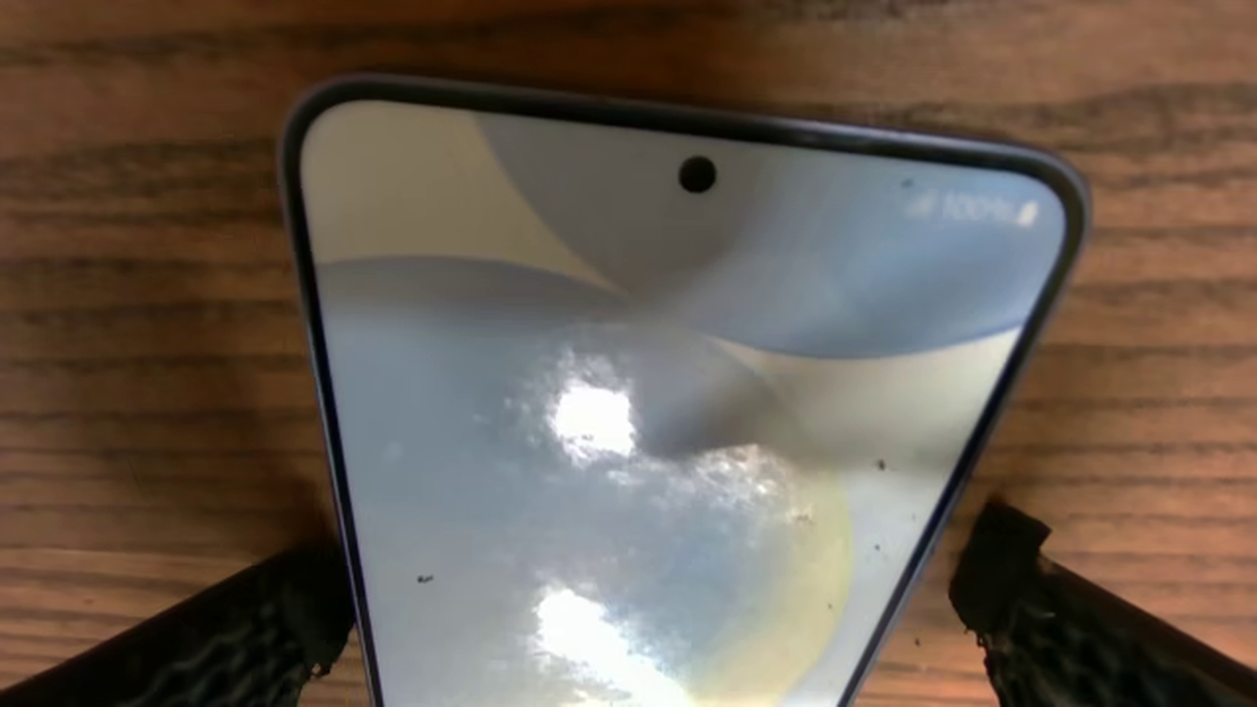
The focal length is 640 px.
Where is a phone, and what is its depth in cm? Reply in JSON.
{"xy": [674, 315], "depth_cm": 7.1}
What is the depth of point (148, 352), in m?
0.077
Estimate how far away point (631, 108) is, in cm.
6.3
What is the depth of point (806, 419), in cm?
7.8
